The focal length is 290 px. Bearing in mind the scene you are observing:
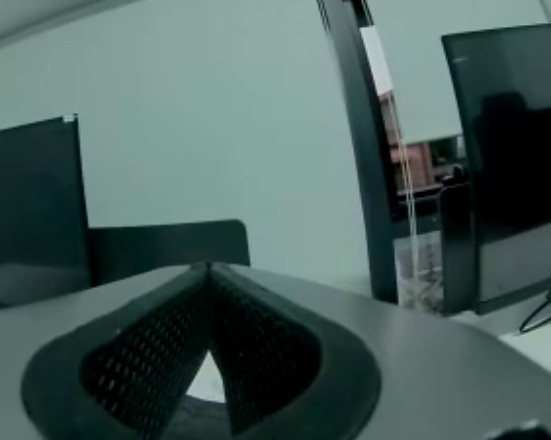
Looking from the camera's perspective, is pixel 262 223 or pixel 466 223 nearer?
pixel 466 223

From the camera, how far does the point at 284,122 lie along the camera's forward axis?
0.704 meters

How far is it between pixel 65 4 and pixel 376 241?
120.4 centimetres

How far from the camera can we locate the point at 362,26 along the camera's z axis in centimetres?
73.4

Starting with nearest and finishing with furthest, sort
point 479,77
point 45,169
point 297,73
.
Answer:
point 479,77, point 45,169, point 297,73

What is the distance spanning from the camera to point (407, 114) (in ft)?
2.431

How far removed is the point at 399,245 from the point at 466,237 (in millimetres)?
280

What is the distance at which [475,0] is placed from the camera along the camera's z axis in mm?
694

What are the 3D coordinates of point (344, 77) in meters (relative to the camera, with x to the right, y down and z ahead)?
(0.197, -0.364, 0.722)

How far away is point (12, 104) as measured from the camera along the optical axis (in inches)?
27.66

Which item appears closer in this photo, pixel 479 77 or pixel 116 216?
pixel 479 77

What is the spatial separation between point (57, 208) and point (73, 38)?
678mm

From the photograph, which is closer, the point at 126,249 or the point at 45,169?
the point at 45,169

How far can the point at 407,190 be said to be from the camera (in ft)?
2.547

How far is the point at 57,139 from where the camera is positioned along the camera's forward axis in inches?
14.94

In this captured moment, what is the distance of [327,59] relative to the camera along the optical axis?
68.2 cm

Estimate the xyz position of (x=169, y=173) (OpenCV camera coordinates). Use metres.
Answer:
(-0.273, -0.113, 0.724)

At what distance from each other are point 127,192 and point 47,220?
335mm

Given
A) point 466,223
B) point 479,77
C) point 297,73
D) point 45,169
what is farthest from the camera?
point 297,73

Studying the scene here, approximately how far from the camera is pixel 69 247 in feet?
1.370

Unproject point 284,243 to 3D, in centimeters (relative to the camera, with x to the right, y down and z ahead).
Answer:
(2.1, 5.7, 74.4)

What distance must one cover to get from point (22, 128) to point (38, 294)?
0.302 metres

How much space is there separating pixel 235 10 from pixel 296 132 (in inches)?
15.09
